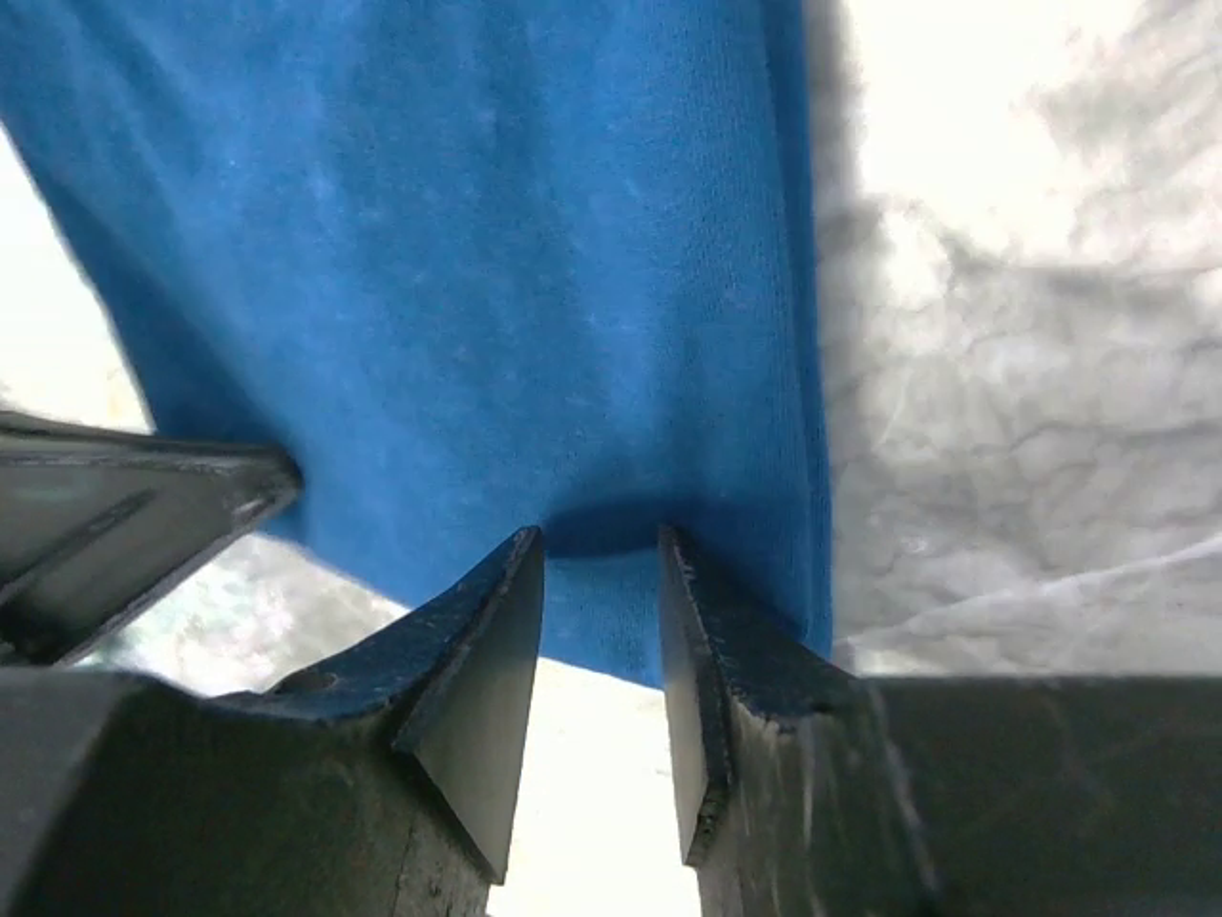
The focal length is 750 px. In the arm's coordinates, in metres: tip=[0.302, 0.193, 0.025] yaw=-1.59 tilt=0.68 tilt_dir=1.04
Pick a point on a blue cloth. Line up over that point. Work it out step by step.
Blue cloth: at (478, 253)
Where the gripper would land: (611, 537)
Offset right in the picture ≈ -0.027 m
Offset up in the picture ≈ 0.054 m
Picture right, in the arm's axes = (cos(yaw), sin(yaw)) = (cos(-1.59), sin(-1.59)) = (-0.019, -1.000)
Picture up, in the arm's axes = (-sin(yaw), cos(yaw)) = (1.000, -0.019)
Move = offset right · picture right + offset up · picture up = -0.027 · (-0.019, -1.000) + 0.054 · (1.000, -0.019) = (0.055, 0.026) m
Target = tip + move = (0.302, 0.193) + (0.055, 0.026) = (0.357, 0.219) m
Length of the move = √(0.055² + 0.026²) = 0.061 m
Lined up already (within 0.02 m)? 0.061 ≥ 0.02, so no
